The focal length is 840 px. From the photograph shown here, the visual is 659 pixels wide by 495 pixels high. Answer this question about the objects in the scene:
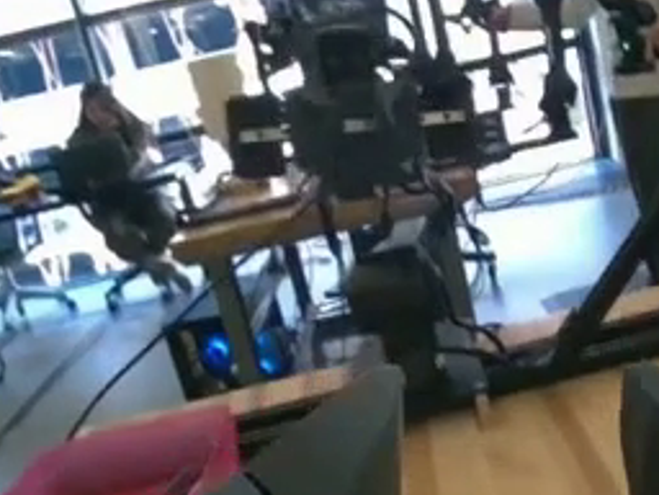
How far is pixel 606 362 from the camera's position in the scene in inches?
30.78

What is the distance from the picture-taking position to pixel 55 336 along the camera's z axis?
15.997ft

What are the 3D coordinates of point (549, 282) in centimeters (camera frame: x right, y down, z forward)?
(90.6, 14.3, 333.9)

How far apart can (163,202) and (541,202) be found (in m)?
1.997

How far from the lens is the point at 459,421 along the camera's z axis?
2.526ft

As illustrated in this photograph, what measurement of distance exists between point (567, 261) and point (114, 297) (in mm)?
2560

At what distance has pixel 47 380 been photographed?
4229mm

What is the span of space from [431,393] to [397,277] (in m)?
0.120

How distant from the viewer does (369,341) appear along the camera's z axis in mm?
830

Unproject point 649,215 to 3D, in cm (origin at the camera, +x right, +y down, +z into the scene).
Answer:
(29.7, -3.0, 74.2)

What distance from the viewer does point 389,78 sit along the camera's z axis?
64.5 cm

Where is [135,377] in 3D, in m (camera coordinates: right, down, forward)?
(-0.828, 0.567, 3.754)

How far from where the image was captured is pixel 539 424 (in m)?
0.721

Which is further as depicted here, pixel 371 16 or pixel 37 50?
pixel 37 50

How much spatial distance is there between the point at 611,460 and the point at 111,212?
402.9cm

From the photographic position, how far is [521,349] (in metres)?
0.838

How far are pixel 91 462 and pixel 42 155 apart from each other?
164.23 inches

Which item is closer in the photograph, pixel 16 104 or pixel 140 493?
pixel 140 493

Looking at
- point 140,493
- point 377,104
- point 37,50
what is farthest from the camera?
point 37,50

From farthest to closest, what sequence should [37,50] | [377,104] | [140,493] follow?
[37,50], [140,493], [377,104]

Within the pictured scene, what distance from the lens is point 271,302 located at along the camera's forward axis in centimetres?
305.8

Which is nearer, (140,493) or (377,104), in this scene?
(377,104)

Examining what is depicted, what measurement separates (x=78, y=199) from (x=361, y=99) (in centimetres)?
396.5
